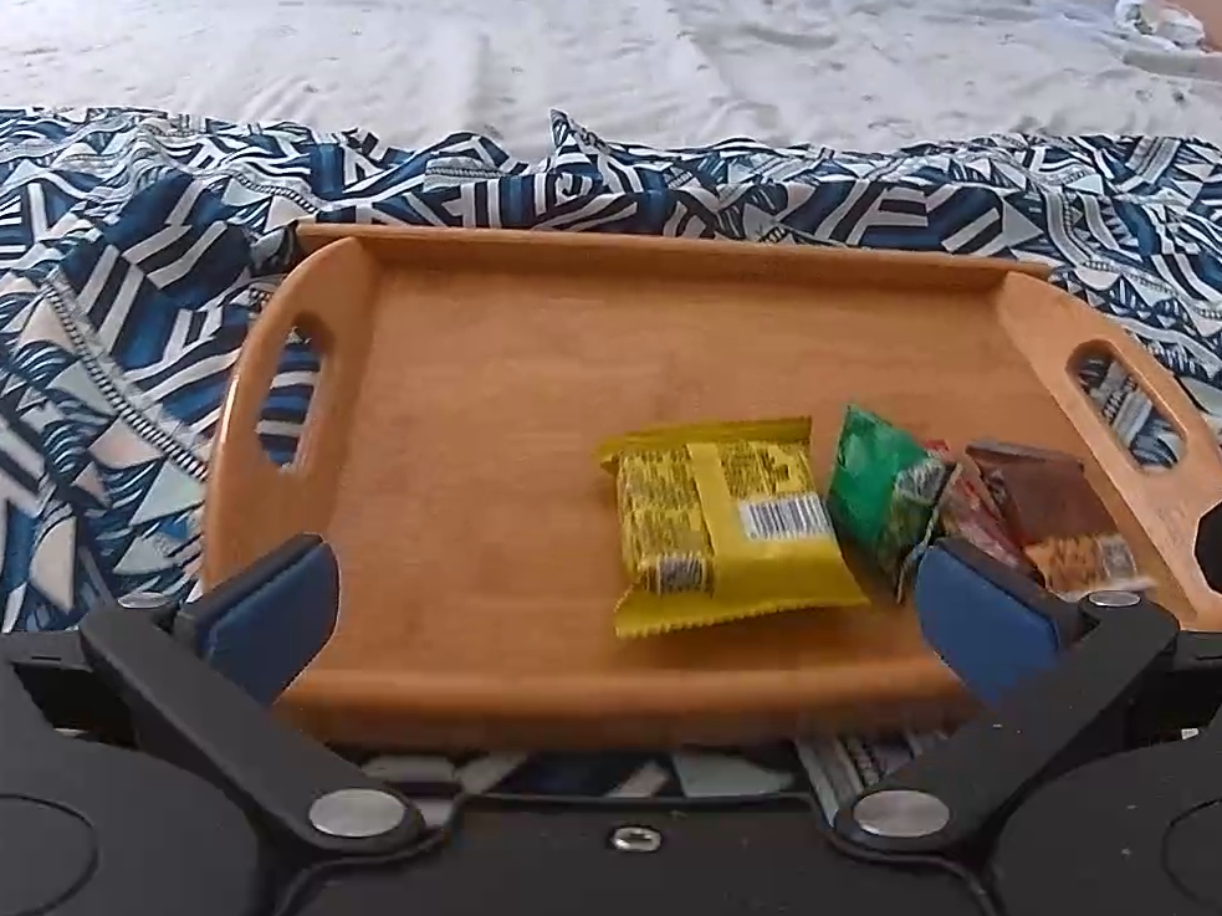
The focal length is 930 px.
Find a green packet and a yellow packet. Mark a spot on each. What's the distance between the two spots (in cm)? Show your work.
Green packet: at (884, 500), depth ≈ 27.9 cm
Yellow packet: at (720, 530), depth ≈ 27.3 cm
Difference in the image plane ≈ 5.2 cm
Depth difference = 27.9 - 27.3 = 0.6 cm
Straight-line distance = √(difference in the image plane² + depth difference²) = √(5.2² + 0.6²) = 5.2 cm
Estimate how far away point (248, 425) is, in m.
0.277
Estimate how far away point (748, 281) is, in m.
0.445
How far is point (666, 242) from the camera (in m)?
0.437
